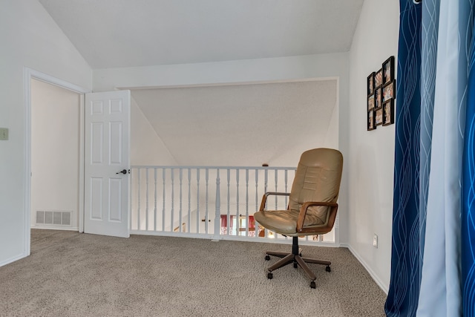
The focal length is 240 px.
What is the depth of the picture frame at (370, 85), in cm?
219.9
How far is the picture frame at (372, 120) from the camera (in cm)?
218.0
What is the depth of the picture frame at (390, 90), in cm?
181.7
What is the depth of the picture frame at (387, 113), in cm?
183.2
